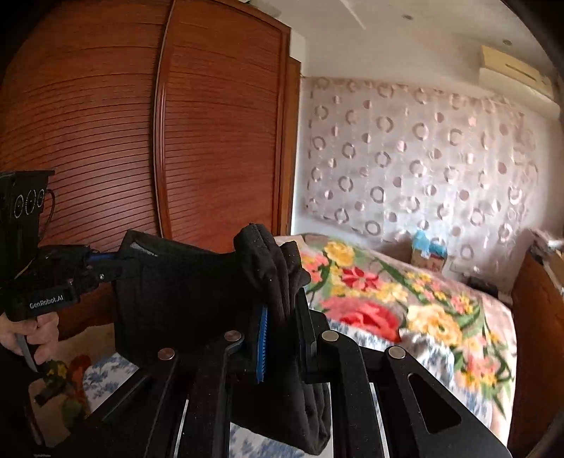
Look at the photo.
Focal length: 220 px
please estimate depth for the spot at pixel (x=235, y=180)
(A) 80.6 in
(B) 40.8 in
(B)
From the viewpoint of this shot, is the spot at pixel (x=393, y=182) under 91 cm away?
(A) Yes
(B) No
(B)
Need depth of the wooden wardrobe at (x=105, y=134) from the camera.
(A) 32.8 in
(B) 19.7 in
(B)
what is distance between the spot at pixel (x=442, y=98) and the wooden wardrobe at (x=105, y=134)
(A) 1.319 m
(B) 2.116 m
(B)
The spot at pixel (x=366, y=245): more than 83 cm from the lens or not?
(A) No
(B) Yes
(B)
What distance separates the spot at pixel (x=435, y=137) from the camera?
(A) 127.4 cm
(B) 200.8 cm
(A)
